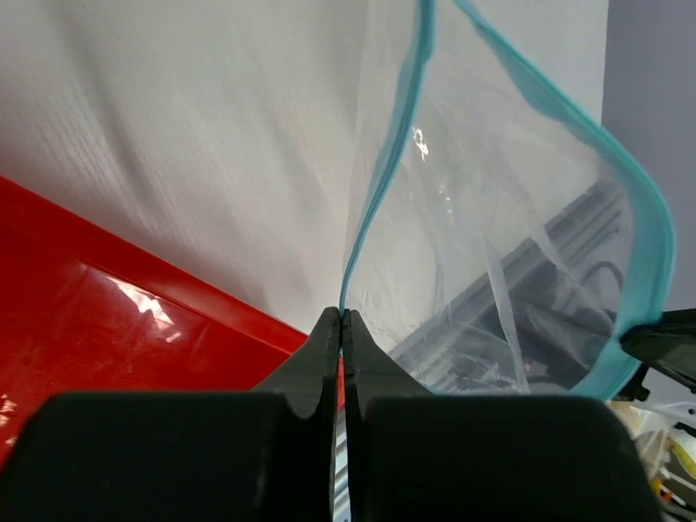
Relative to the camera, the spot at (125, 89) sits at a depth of 21 centimeters.
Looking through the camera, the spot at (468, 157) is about 39 centimeters away.
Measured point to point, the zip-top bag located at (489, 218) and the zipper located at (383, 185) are 15 centimeters apart.
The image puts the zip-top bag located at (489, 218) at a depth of 43 centimeters.
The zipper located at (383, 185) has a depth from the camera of 34 centimeters.
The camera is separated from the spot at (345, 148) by 30 centimeters.
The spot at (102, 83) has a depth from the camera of 20 centimeters.
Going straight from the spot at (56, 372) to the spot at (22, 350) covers 2 centimeters.
